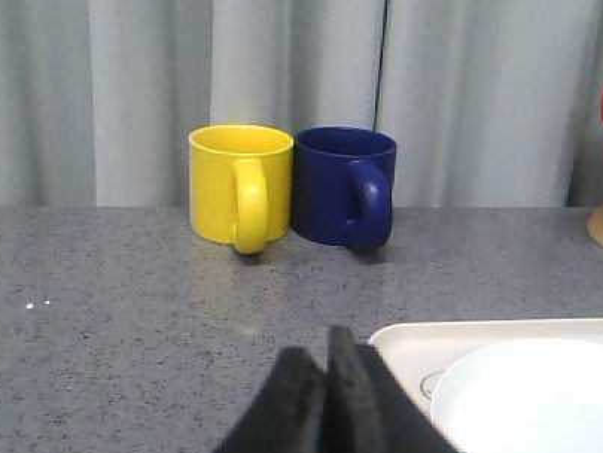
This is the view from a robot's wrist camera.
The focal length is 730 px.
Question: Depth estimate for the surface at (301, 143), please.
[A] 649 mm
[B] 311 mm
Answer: [A] 649 mm

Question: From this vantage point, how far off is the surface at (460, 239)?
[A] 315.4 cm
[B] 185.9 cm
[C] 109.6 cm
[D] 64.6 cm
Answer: [D] 64.6 cm

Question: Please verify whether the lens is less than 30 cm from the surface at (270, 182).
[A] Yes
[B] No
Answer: [B] No

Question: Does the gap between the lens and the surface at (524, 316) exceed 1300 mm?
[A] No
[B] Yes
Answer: [A] No

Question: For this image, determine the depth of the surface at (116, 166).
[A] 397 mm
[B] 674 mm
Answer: [B] 674 mm

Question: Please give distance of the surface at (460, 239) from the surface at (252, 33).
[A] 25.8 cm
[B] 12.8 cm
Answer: [A] 25.8 cm

